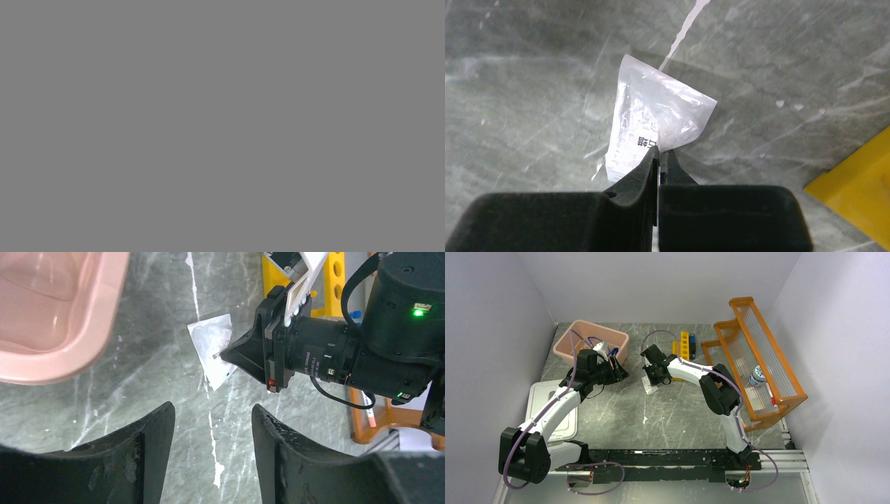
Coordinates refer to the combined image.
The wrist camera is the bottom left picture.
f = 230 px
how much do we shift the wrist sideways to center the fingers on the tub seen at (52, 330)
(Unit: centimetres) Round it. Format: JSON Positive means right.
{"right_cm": -15}
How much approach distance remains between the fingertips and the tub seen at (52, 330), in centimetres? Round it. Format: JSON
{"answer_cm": 9}
